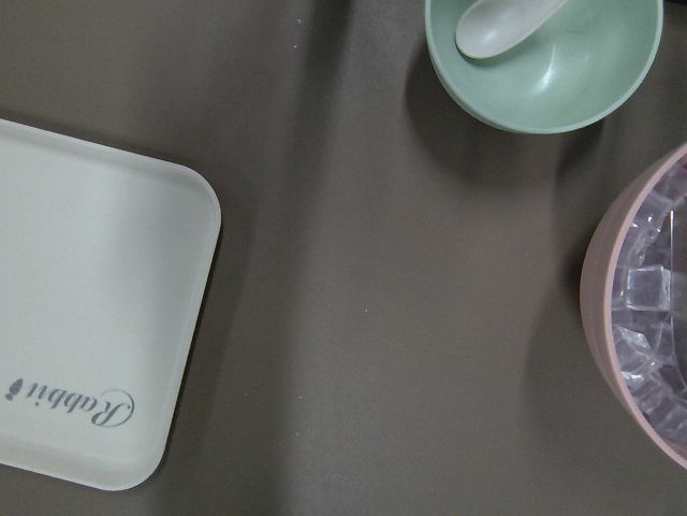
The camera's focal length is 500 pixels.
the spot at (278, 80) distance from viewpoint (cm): 33.3
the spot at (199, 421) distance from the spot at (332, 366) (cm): 9.9
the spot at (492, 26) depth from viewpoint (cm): 31.5
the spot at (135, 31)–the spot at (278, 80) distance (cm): 10.0
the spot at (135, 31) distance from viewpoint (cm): 33.1
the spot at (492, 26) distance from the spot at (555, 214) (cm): 12.9
